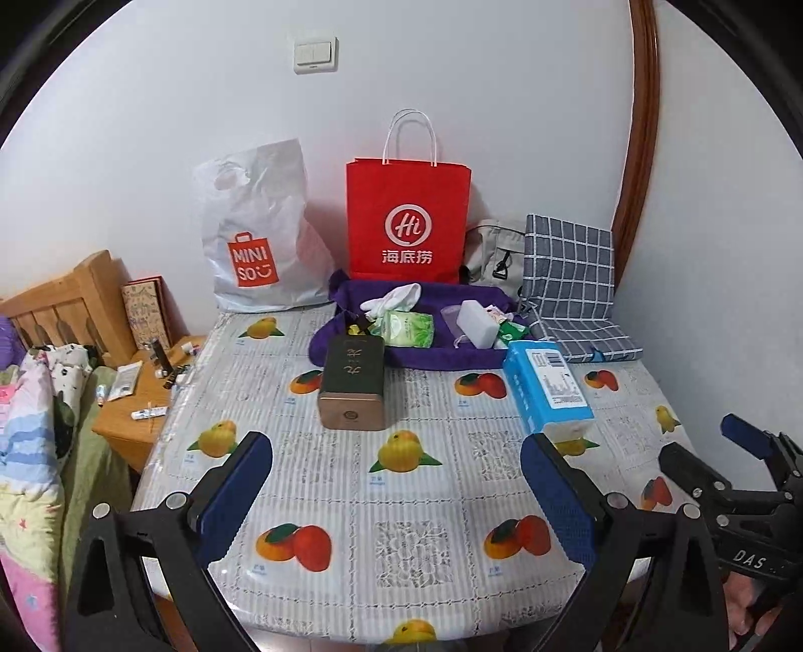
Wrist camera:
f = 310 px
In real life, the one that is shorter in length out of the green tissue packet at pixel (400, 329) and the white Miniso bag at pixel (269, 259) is the green tissue packet.
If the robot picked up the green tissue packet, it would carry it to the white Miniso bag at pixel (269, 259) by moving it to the left in the frame.
